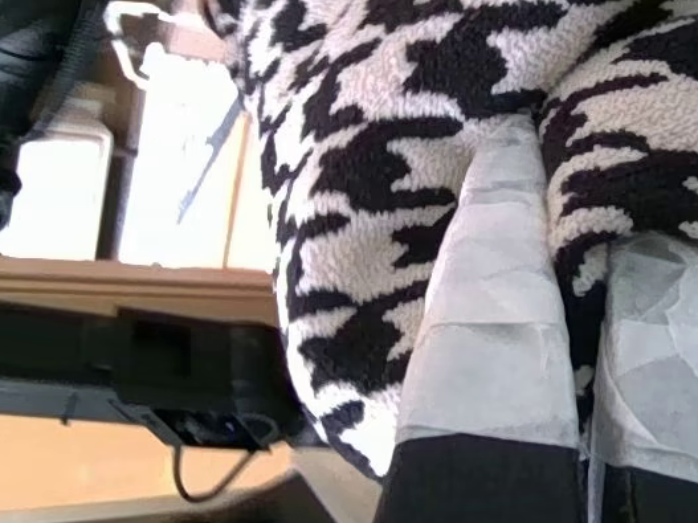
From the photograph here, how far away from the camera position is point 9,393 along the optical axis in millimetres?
539

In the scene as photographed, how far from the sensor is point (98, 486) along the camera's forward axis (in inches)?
47.41

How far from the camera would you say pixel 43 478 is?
1.20 m

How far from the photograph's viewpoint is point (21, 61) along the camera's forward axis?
1.314 feet

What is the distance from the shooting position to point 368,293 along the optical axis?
0.16m

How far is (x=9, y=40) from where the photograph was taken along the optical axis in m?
0.39

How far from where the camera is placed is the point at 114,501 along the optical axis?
1.19m

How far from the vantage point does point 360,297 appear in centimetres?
15.8

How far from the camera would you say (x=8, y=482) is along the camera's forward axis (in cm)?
119.1

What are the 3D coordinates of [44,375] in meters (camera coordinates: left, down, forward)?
(0.176, 0.066, 0.541)
